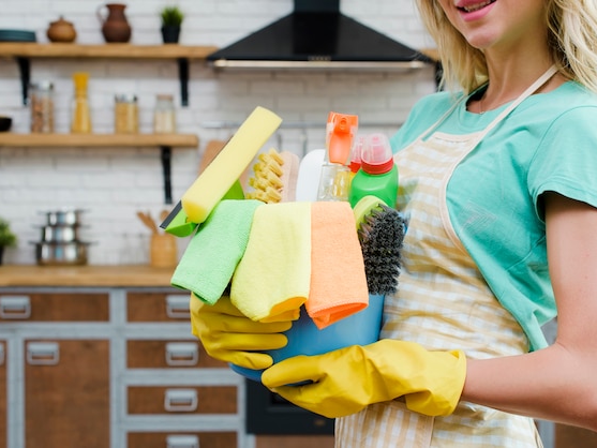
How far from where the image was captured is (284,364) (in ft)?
2.97

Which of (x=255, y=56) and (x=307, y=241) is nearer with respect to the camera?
(x=307, y=241)

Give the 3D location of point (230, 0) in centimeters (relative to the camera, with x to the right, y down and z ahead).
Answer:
(-33, -108, 394)

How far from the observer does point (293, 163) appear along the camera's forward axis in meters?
1.07

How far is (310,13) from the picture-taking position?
3.74m

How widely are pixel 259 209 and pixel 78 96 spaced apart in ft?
10.4

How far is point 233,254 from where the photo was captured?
831mm

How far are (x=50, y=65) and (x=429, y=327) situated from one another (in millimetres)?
3374

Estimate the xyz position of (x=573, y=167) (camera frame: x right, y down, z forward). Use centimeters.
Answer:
(29, -6, 85)

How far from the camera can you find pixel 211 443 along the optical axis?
3.30 metres

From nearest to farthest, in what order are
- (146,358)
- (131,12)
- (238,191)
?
(238,191), (146,358), (131,12)

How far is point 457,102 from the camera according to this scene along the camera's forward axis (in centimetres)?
122

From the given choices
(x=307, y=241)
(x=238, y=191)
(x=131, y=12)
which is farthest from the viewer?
(x=131, y=12)

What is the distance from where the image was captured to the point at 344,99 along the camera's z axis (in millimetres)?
3973

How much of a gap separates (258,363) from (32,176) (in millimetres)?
3324

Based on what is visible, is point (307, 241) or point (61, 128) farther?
point (61, 128)

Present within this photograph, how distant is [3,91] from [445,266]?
346 cm

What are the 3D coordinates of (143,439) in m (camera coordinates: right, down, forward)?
(-0.63, 0.88, 3.29)

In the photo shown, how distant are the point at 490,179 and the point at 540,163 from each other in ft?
0.23

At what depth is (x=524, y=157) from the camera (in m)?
0.92

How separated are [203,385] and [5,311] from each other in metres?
0.86

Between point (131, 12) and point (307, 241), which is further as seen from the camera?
point (131, 12)

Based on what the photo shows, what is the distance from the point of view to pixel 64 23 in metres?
3.80
